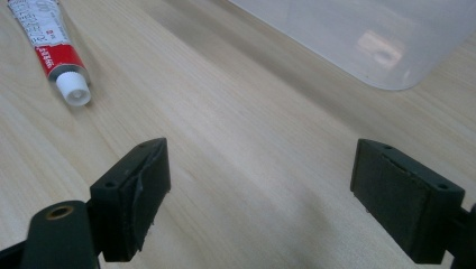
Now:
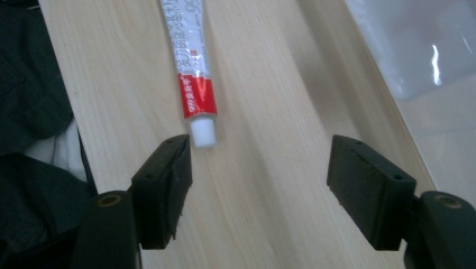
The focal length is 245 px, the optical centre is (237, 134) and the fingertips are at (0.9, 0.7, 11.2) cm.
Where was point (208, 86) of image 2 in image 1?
[67, 48]
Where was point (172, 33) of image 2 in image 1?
[25, 24]
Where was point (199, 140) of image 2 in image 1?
[65, 90]
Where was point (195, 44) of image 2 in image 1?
[51, 26]
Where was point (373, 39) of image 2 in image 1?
out of view
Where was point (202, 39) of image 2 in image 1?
[58, 23]
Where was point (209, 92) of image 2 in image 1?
[69, 51]
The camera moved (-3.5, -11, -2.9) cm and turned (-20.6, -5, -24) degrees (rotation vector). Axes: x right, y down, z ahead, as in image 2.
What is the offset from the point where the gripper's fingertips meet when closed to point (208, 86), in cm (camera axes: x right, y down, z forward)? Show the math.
Same point in image 1: (67, 48)
Lens distortion: small
Without the rotation = (67, 48) rotated by (20.6, 5, 24) degrees = (134, -140)
Parallax in y = -140 − 86 = -226 px
Pixels from centre = -140 − 134 = -274 px
Depth = (focal length × move down − pixels from centre × move ahead) ÷ parallax = (245 × (-11) − (-274) × (-2.9)) ÷ (-226) = (-2695 − 794.6) ÷ (-226) = -3489.6 ÷ (-226) = 15.4 cm
Right of the camera = (x − centre x) × depth ÷ focal length = (208 − 237) × 15.4 ÷ 245 = -1.8 cm
Down from the camera = (y − centre y) × depth ÷ focal length = (86 − 134) × 15.4 ÷ 245 = -3.0 cm
From the fingertips = (right, down, depth) − fingertips = (-1.8, -3.0, 15.4) − (0.9, 0.7, 11.2) = (-2.7, -3.7, 4.2) cm
Between the fingers? no
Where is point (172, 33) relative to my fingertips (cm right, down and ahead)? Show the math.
Same point in image 1: (25, 24)
Lens distortion: small
Without the rotation = (25, 24) rotated by (20.6, 5, 24) degrees = (92, -200)
Parallax in y = -200 − 33 = -233 px
Pixels from centre = -200 − 134 = -334 px
Depth = (focal length × move down − pixels from centre × move ahead) ÷ parallax = (245 × (-11) − (-334) × (-2.9)) ÷ (-233) = (-2695 − 968.6) ÷ (-233) = -3663.6 ÷ (-233) = 15.7 cm
Right of the camera = (x − centre x) × depth ÷ focal length = (172 − 237) × 15.7 ÷ 245 = -4.2 cm
Down from the camera = (y − centre y) × depth ÷ focal length = (33 − 134) × 15.7 ÷ 245 = -6.5 cm
From the fingertips = (right, down, depth) − fingertips = (-4.2, -6.5, 15.7) − (0.9, 0.7, 11.2) = (-5.1, -7.2, 4.5) cm
Between the fingers? no
